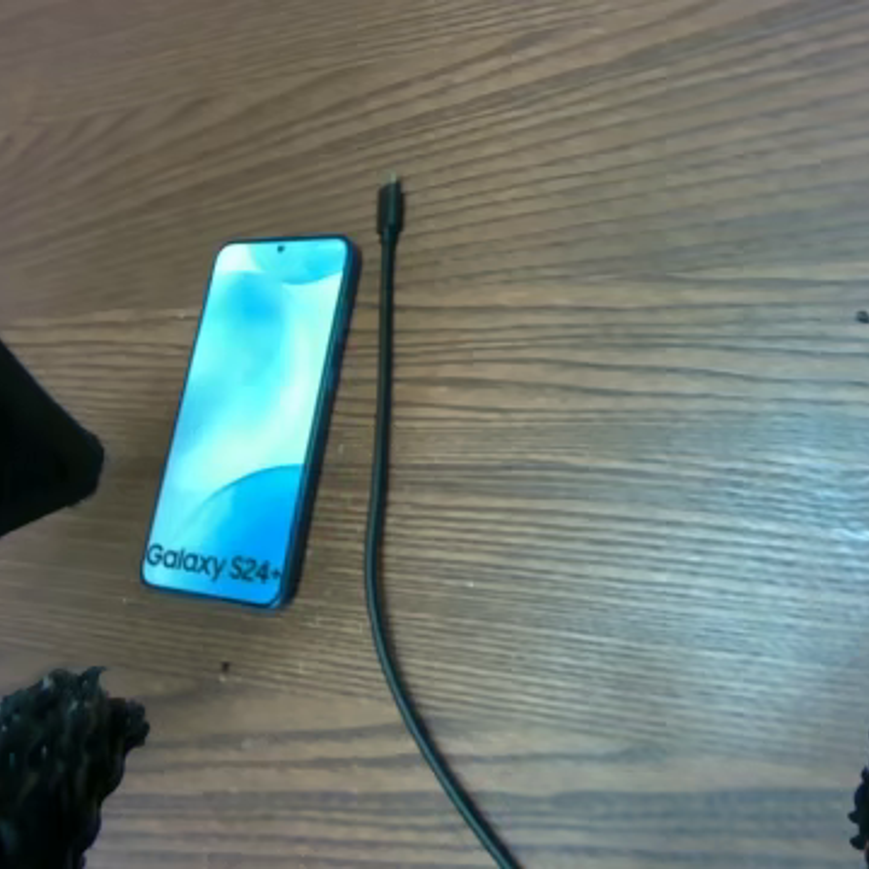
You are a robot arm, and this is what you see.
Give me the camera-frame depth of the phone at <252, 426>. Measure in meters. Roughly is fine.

Its depth is about 0.32 meters.

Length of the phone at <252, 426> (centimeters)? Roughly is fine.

I'd say 15 centimeters.

